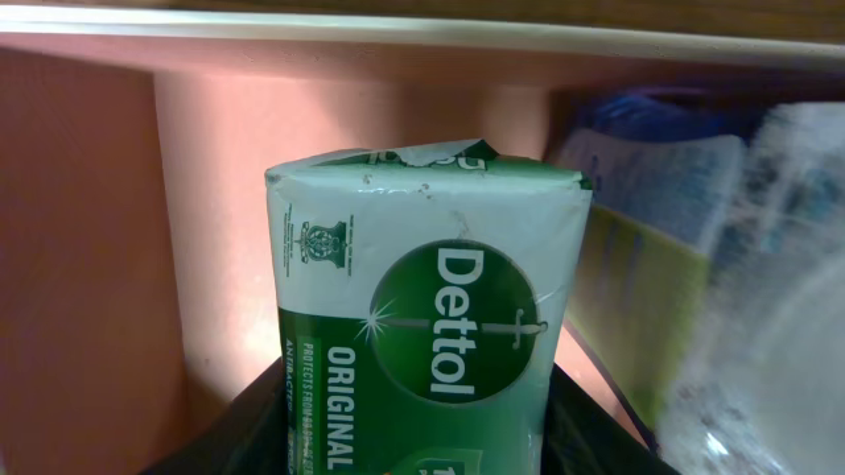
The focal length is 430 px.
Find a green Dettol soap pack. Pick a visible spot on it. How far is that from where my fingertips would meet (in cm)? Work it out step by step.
Where the fingertips would meet: at (417, 392), depth ≈ 9.5 cm
Green Dettol soap pack: at (427, 232), depth ≈ 6.3 cm
Ahead = object depth - fingertip depth = 6.3 - 9.5 = -3.2 cm
Right of the fingertips ≈ 0.1 cm
Down from the fingertips ≈ -3.5 cm
Distance = √(ahead² + right² + down²) = √((-3.2)² + 0.1² + (-3.5)²) = 4.7 cm
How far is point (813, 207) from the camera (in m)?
0.062
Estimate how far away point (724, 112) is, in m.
0.080
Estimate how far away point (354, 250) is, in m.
0.064
